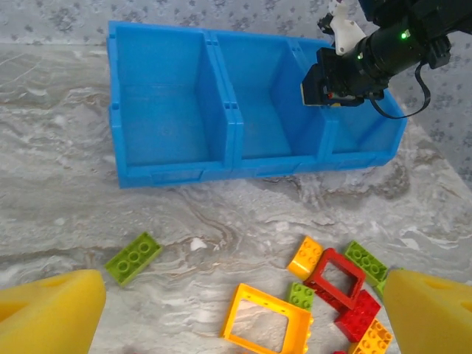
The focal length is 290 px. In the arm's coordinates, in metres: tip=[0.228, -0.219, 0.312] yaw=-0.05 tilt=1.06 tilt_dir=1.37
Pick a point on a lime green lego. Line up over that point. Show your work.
Lime green lego: pixel (374, 269)
Spot straight below the gripper: (175, 347)
Error right in the image ≈ 0.280 m
Error up in the image ≈ 0.106 m
Image right, in the arm's axes = (cos(yaw), sin(yaw)) = (cos(-0.05), sin(-0.05)) = (0.999, -0.050)
Image up, in the arm's axes = (-sin(yaw), cos(yaw)) = (0.050, 0.999)
Move = error right × image right + error up × image up = 0.280 × (0.999, -0.050) + 0.106 × (0.050, 0.999) = (0.285, 0.092) m
Target = tip + move = (0.228, -0.219) + (0.285, 0.092) = (0.513, -0.127) m
Length of the move = √(0.285² + 0.092²) = 0.299 m
Lined up already (within 0.02 m)? 0.299 ≥ 0.02, so no
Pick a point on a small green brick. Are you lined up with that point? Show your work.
Small green brick: pixel (133, 258)
Spot straight below the gripper: (175, 347)
Error right in the image ≈ -0.064 m
Error up in the image ≈ 0.093 m
Image right, in the arm's axes = (cos(yaw), sin(yaw)) = (cos(-0.05), sin(-0.05)) = (0.999, -0.050)
Image up, in the arm's axes = (-sin(yaw), cos(yaw)) = (0.050, 0.999)
Move = error right × image right + error up × image up = -0.064 × (0.999, -0.050) + 0.093 × (0.050, 0.999) = (-0.059, 0.096) m
Target = tip + move = (0.228, -0.219) + (-0.059, 0.096) = (0.169, -0.123) m
Length of the move = √((-0.059)² + 0.096²) = 0.113 m
Lined up (within 0.02 m)? 0.113 ≥ 0.02, so no
